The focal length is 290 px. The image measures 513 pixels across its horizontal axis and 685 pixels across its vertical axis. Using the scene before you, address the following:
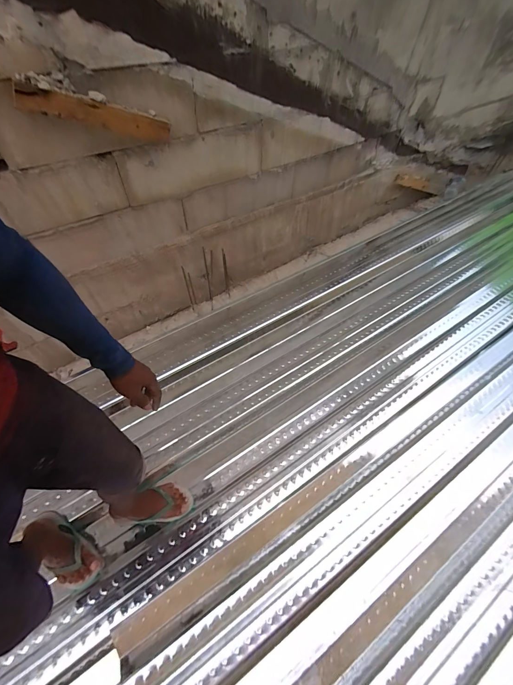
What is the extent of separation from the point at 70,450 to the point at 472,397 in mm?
1470

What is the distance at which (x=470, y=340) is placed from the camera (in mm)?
1441

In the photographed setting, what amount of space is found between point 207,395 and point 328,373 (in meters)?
0.565

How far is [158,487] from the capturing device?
107.4 centimetres

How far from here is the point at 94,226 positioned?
3.537ft

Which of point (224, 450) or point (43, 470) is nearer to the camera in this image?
point (43, 470)

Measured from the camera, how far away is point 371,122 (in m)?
1.466

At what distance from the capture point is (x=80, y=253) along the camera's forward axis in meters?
1.118

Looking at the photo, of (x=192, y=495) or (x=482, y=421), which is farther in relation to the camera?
(x=482, y=421)

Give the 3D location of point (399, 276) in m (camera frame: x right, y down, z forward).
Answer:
(0.856, -0.407, 1.738)

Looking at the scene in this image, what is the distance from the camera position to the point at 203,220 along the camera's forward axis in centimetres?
132.4

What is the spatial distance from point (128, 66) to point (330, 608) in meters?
1.697

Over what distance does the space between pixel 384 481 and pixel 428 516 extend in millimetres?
179

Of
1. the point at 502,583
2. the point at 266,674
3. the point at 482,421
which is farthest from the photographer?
the point at 482,421

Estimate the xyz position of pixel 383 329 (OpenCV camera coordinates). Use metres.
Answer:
(0.655, -0.077, 1.522)

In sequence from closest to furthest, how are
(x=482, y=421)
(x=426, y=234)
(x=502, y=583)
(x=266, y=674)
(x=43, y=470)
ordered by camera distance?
(x=43, y=470) < (x=266, y=674) < (x=502, y=583) < (x=482, y=421) < (x=426, y=234)

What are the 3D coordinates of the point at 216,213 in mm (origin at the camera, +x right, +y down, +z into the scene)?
(-188, -610, 1331)

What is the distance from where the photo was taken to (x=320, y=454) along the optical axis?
1.141 meters

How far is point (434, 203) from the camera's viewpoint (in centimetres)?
221.2

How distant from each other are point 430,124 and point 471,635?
2.361m

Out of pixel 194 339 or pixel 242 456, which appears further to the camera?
pixel 194 339

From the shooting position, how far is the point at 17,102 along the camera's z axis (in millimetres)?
709

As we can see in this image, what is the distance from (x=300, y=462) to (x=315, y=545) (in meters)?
0.246
